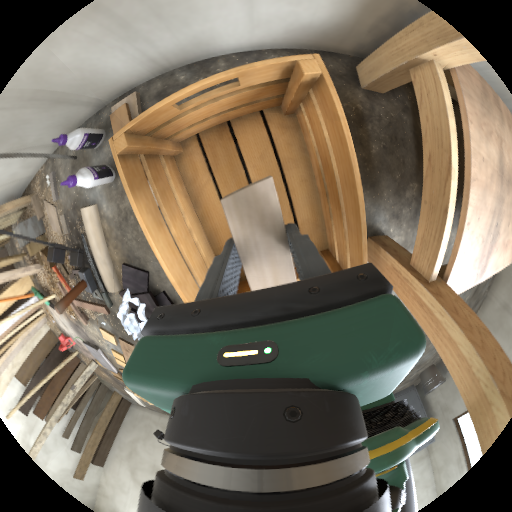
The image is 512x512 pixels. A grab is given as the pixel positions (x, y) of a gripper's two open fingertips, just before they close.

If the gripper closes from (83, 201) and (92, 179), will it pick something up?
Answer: No

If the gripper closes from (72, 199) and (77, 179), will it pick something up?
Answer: No

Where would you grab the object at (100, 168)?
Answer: [[69, 194], [76, 170]]

